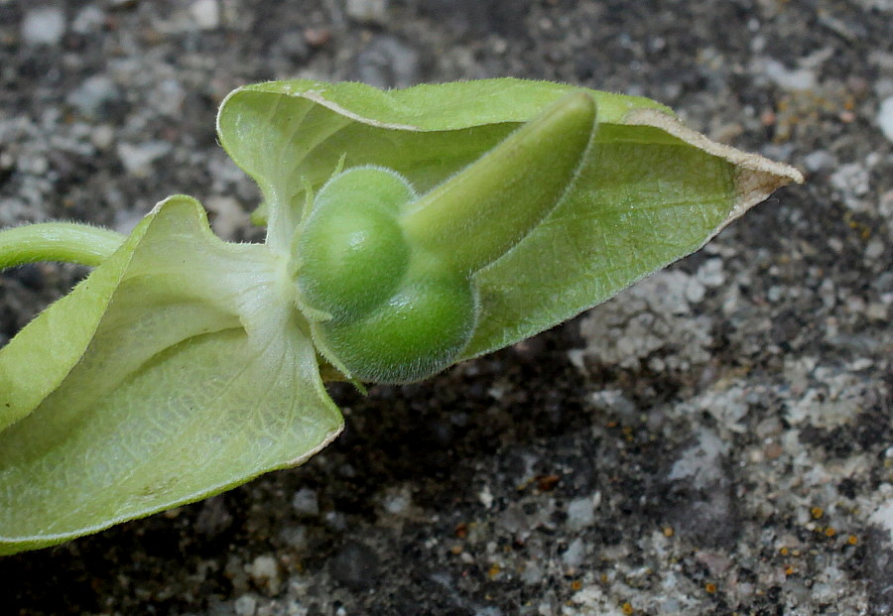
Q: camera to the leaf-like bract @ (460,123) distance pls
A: 6.6 centimeters
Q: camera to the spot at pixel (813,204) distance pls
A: 8.4 centimeters
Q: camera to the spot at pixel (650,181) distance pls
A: 6.9 centimeters
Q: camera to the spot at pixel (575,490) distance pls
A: 7.6 centimeters
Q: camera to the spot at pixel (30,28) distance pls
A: 9.0 centimeters
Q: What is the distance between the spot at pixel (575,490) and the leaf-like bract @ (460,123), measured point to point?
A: 2.1 centimeters
